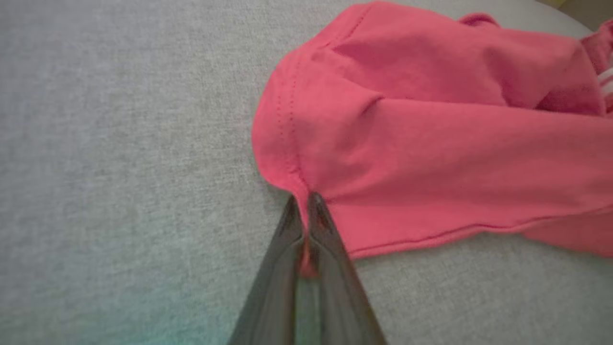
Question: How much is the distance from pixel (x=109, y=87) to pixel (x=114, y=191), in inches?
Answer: 1.8

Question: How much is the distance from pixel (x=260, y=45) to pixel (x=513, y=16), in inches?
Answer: 10.7

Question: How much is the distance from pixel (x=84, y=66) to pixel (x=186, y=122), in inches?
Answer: 2.0

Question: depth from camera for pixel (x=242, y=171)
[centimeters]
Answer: 8.9

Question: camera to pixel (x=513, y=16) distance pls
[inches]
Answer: 8.7

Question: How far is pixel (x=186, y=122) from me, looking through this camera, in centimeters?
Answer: 9.1

